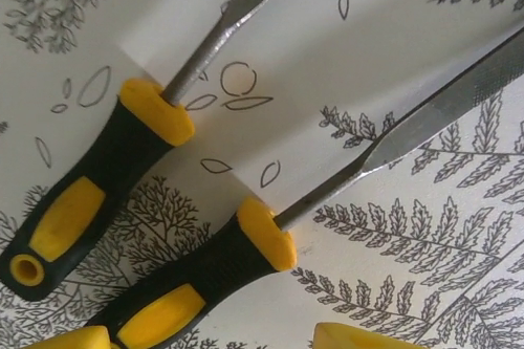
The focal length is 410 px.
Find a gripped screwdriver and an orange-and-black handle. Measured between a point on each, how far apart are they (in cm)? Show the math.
Gripped screwdriver: at (149, 124), depth: about 8.1 cm
Orange-and-black handle: at (170, 300), depth: about 9.0 cm
Gap in the image plane: about 3.7 cm
Depth gap = 9.0 - 8.1 = 0.9 cm
Straight-line distance = sqrt(gap in the image plane^2 + depth gap^2) = sqrt(3.7^2 + 0.9^2) = 3.8 cm
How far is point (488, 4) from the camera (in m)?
0.07
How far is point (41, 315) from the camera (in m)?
0.12
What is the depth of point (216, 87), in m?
0.09
